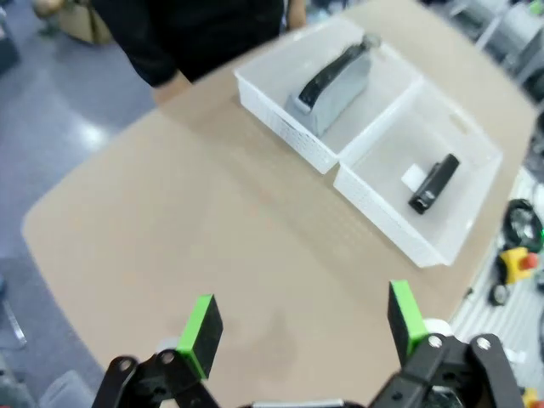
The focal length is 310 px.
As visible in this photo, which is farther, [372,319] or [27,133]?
[27,133]

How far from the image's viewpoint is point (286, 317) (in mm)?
399

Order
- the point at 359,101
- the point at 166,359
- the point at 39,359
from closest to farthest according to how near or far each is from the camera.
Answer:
1. the point at 166,359
2. the point at 359,101
3. the point at 39,359

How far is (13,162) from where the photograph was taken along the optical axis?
1.374m

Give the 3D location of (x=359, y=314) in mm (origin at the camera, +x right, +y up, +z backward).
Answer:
(122, -151, -410)

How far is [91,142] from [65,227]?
52.35 inches

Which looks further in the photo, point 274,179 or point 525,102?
point 525,102

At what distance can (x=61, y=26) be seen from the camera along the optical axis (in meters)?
1.680

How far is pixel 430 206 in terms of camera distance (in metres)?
0.488

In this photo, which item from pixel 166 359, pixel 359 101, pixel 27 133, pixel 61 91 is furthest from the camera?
pixel 61 91

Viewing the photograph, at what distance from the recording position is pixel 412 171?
51.0cm

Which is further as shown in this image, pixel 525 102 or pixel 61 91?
pixel 61 91

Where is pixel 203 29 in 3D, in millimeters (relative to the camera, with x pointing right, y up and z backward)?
(-141, 363, -540)

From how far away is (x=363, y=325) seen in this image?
0.405 metres

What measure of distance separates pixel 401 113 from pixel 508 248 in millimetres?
464

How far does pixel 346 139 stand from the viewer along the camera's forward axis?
0.514 metres

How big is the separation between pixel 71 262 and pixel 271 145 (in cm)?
36.3

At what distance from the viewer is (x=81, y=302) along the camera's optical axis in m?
0.365

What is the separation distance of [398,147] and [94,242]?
530 millimetres

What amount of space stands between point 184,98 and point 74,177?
0.235m

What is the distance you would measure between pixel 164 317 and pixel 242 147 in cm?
28.3

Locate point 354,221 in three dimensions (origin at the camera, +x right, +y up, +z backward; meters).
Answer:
(0.125, -0.019, -0.463)

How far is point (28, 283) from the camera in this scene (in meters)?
1.162
